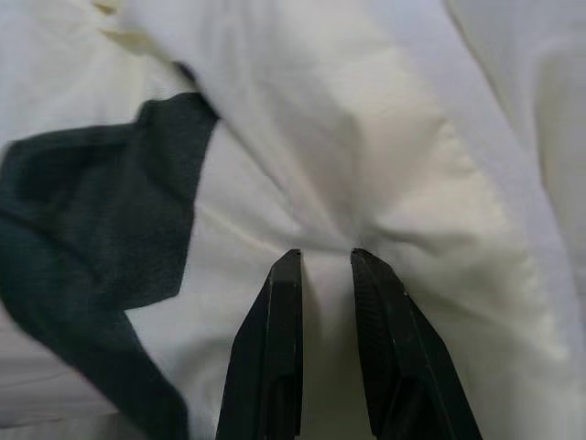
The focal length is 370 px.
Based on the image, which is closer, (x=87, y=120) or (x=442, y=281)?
(x=442, y=281)

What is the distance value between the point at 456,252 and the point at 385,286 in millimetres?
20

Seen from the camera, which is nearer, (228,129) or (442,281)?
(442,281)

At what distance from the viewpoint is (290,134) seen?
0.10 metres

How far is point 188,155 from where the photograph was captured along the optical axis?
0.11m

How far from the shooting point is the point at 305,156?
0.334 feet

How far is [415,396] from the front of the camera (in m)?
0.07

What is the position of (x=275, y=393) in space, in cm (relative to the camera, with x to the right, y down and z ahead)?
(-0.4, 3.1, 6.6)

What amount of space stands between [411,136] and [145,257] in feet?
0.26

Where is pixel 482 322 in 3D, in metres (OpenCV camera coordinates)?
(0.043, 0.024, 0.085)

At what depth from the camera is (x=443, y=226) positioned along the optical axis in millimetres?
88

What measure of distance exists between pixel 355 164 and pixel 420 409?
0.06 m

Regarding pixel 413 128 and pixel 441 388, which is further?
pixel 413 128

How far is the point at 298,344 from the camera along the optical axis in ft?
0.24

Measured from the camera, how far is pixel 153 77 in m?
0.11

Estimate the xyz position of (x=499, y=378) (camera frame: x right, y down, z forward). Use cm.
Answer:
(4.6, 3.6, 8.3)

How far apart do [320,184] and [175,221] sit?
0.04 metres

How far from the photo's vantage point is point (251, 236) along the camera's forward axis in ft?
0.35

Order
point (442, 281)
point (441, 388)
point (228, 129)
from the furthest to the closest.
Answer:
point (228, 129), point (442, 281), point (441, 388)

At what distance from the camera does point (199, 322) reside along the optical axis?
106 mm

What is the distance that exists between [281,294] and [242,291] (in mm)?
27

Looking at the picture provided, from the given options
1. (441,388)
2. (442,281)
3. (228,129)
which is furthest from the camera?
(228,129)
